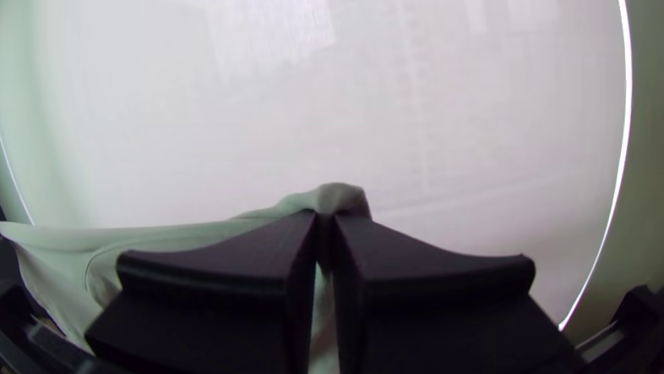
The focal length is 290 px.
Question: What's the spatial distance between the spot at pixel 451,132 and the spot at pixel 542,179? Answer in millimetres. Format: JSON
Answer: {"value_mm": 218}

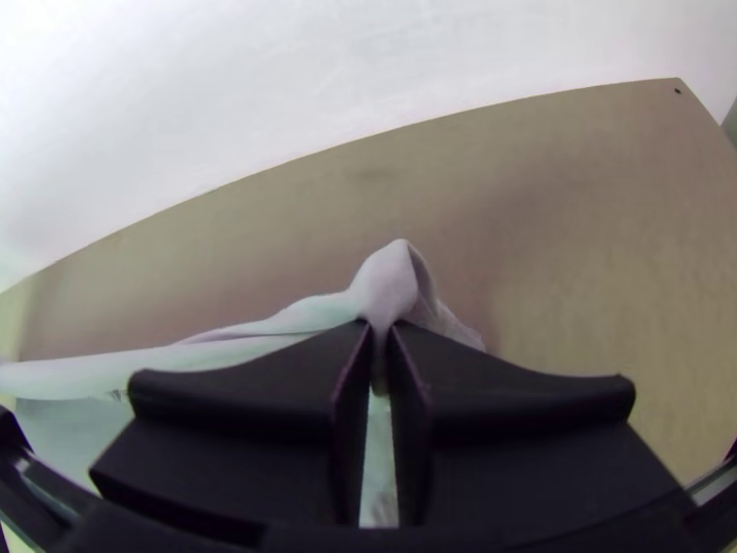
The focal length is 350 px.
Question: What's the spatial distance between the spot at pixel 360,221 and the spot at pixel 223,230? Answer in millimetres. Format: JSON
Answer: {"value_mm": 116}

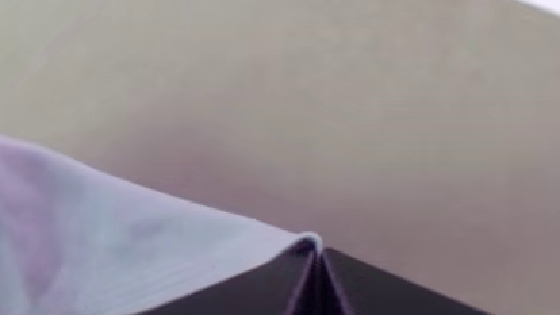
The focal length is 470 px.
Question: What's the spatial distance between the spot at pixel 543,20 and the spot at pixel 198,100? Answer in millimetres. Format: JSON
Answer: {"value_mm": 167}

